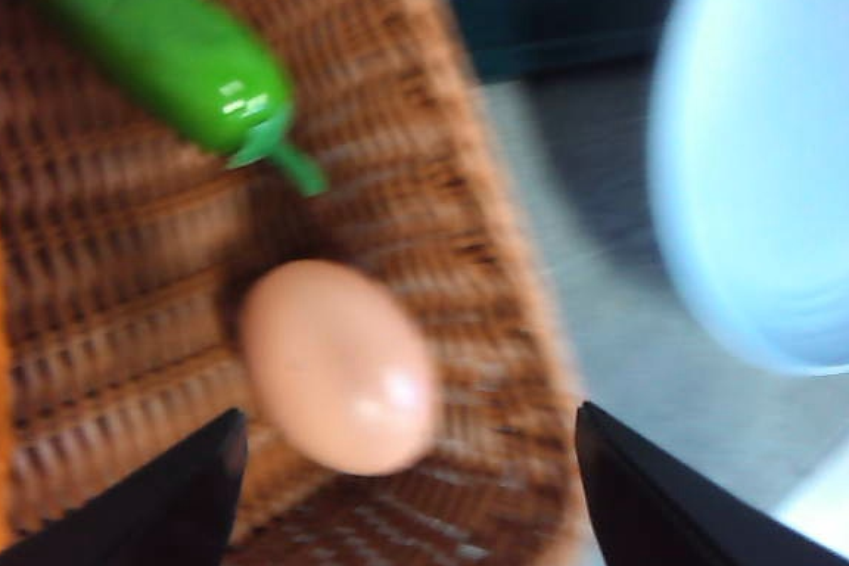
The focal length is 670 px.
(1) How wide is the egg at (338, 358), so I know how far to open the claw?
Options: 9 centimetres | 5 centimetres
Solution: 5 centimetres
